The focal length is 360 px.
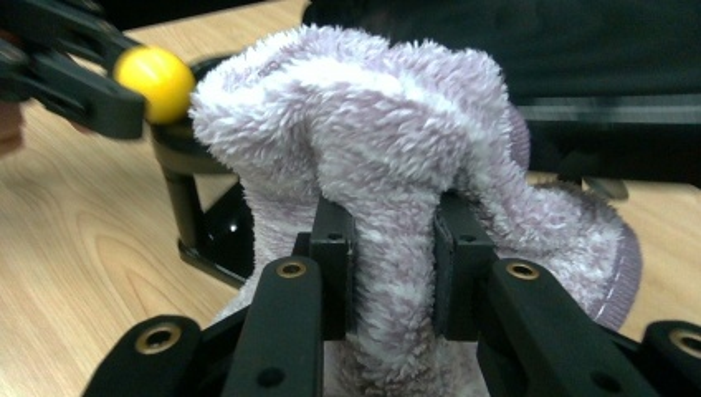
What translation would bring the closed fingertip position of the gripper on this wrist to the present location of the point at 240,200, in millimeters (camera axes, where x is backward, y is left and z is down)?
(-165, 93, -4)

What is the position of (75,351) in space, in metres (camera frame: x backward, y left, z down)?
(-0.198, 0.153, 0.085)

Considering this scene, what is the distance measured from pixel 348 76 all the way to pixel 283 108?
0.64 inches

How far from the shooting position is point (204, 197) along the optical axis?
0.946 feet

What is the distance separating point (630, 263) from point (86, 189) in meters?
0.333

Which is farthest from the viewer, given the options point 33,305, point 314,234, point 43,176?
point 43,176

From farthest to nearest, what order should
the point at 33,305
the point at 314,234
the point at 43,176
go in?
the point at 43,176 > the point at 33,305 > the point at 314,234

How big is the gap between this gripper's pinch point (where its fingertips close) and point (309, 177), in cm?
3.0

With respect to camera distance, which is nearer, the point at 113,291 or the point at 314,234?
the point at 314,234

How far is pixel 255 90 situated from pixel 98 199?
0.253 metres

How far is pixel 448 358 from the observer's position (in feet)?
0.297

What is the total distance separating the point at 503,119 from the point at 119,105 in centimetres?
14.0

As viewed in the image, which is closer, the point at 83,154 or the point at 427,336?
the point at 427,336

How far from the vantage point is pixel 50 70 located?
13.6 cm

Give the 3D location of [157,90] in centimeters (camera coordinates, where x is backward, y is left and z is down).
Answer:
(-15.4, 8.3, -4.7)

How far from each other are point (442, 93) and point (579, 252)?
66 millimetres

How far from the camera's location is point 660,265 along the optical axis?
317 millimetres

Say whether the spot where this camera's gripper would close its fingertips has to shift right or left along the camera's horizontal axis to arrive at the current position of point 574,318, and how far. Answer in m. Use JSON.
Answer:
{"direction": "right", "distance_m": 0.027}

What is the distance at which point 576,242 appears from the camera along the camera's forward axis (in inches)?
4.27

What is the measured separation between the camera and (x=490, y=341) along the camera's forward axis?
71mm

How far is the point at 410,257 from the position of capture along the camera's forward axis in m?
0.085

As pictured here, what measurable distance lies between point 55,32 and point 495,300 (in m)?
0.225

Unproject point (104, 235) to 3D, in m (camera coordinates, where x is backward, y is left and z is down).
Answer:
(-0.250, 0.172, 0.026)

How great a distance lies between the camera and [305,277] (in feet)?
0.224

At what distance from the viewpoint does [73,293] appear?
0.220m

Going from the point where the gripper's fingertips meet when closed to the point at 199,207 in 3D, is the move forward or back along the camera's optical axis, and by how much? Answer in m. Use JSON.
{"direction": "forward", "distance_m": 0.109}

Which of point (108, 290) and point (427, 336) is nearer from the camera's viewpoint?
point (427, 336)
